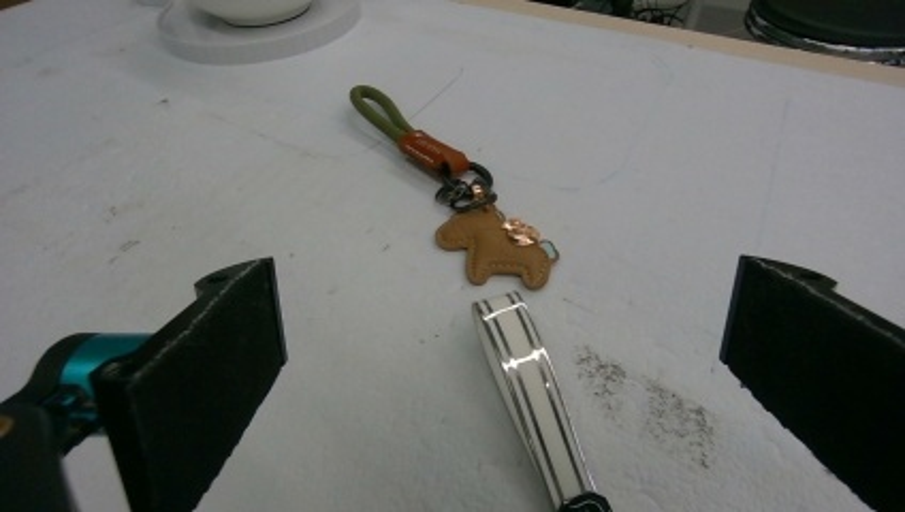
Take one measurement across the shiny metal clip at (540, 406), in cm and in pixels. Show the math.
Physical span ≈ 1.8 cm
Edge pixels: (512, 418), (561, 398)
Span in pixels = √((561 - 512)² + (418 - 398)²) = 53 px
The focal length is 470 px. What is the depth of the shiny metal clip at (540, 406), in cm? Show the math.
Depth = focal length × physical span / span in pixels = 470 × 1.8 / 53 = 16.0 cm
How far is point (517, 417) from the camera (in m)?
0.15
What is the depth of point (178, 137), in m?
0.29
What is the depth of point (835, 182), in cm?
23.6
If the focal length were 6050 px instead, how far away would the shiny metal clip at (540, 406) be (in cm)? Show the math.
Depth = focal length × physical span / span in pixels = 6050 × 1.8 / 53 = 205.5 cm
